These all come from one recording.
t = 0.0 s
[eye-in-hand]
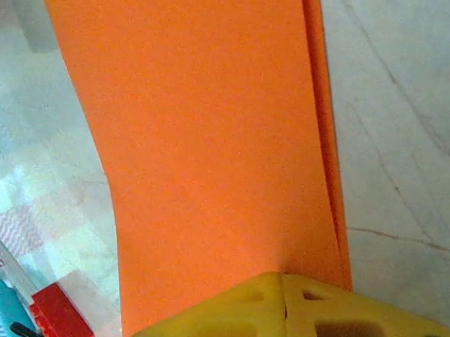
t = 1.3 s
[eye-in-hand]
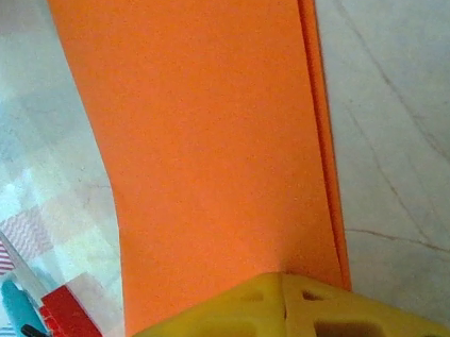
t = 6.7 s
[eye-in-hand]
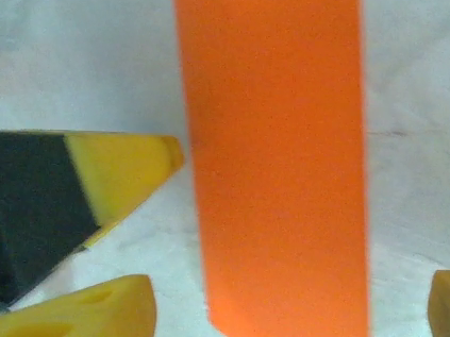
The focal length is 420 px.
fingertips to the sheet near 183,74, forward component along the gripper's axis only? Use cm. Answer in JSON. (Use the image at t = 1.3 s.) {"value_cm": 0.8}
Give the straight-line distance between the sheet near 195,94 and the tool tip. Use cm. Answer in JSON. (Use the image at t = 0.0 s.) {"value_cm": 4.9}
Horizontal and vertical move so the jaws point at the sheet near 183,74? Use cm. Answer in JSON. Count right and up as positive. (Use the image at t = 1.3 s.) {"right_cm": -2.0, "up_cm": 4.9}
